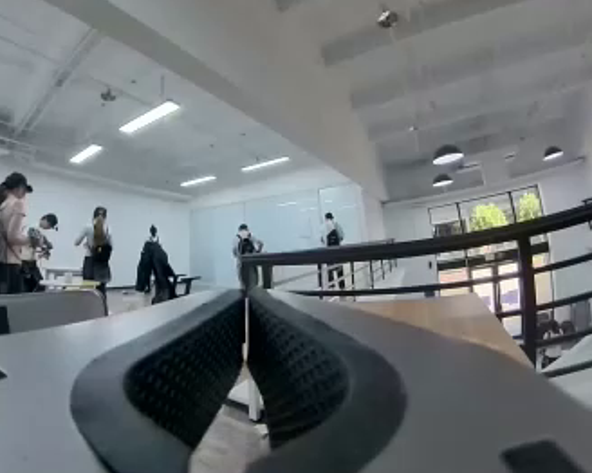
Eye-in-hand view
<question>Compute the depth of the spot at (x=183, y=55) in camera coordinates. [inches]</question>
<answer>51.2in.</answer>
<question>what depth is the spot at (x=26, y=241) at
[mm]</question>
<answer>1483mm.</answer>
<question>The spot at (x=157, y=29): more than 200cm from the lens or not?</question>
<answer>No.</answer>
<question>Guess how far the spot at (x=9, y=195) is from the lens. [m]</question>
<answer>1.402m.</answer>
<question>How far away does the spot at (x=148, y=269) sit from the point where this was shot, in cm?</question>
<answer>311.2cm.</answer>
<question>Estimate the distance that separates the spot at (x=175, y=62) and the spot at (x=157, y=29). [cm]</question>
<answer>28.8cm.</answer>
